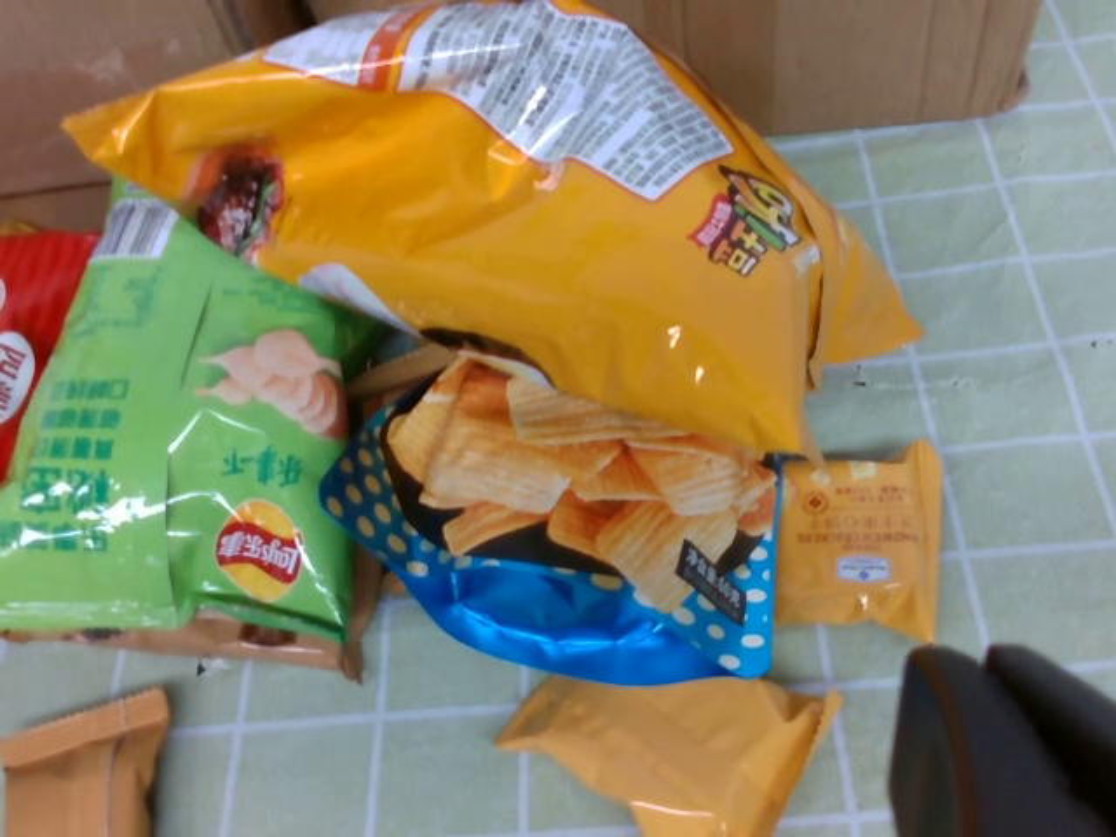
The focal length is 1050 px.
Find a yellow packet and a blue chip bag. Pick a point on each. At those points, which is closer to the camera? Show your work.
Yellow packet: pixel (862, 522), depth: about 32.2 cm
Blue chip bag: pixel (579, 539), depth: about 27.9 cm
Comparison: 27.9 < 32.2
Answer: blue chip bag
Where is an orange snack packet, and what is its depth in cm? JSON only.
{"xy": [79, 771], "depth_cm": 32.6}
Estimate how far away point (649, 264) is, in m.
0.247
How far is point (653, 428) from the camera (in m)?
0.309
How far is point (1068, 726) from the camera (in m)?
0.096
